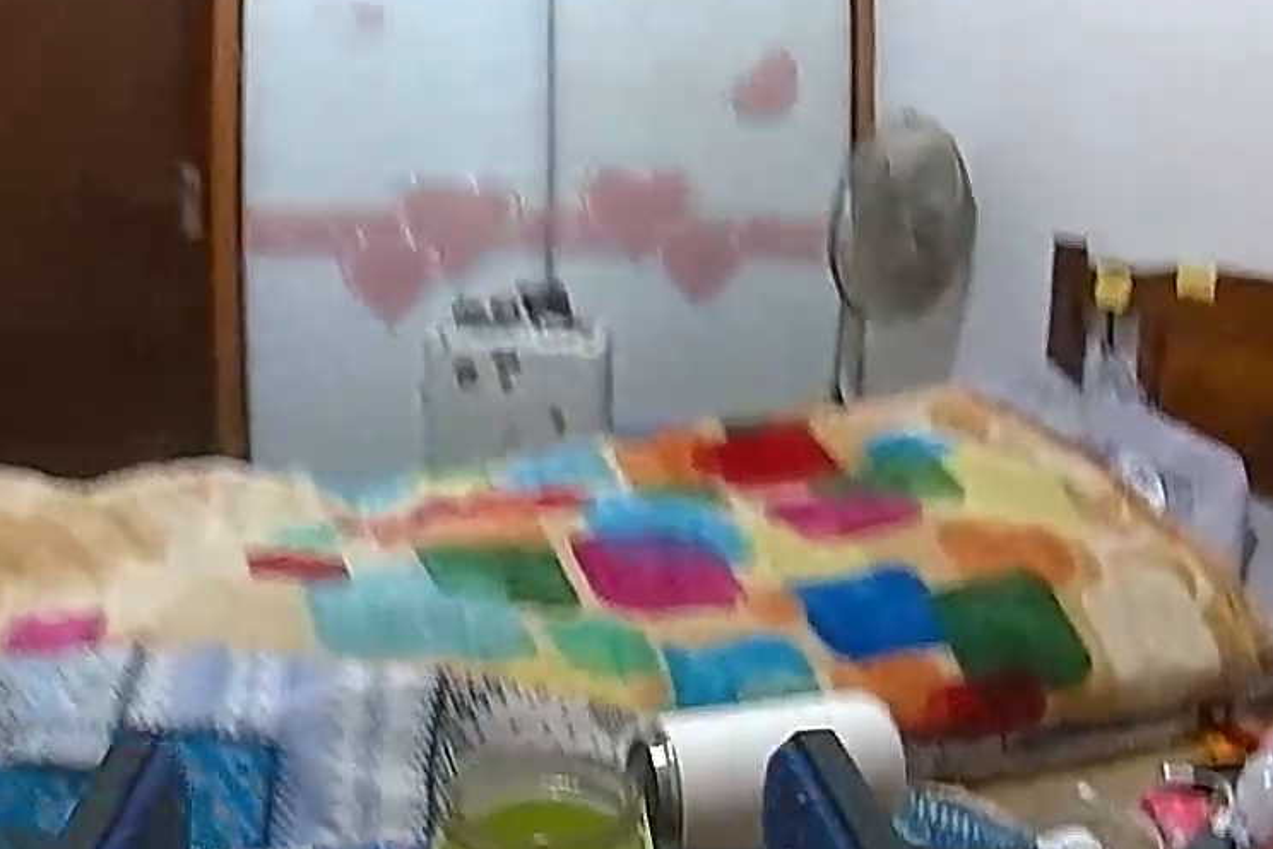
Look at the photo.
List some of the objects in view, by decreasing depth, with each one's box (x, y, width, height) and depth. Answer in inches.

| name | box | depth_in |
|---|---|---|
| white suitcase | [421, 284, 192, 185] | 80.4 |
| electric fan | [828, 111, 147, 290] | 76.3 |

